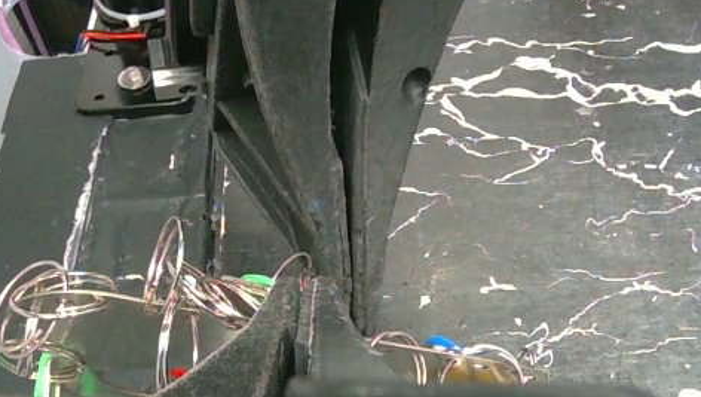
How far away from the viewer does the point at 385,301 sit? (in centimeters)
30.0
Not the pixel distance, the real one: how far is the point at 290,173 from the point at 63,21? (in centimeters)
34.7
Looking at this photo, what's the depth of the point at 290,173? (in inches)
6.5
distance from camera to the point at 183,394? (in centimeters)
7.9
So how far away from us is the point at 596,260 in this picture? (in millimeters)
310
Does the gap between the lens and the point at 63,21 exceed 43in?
nope
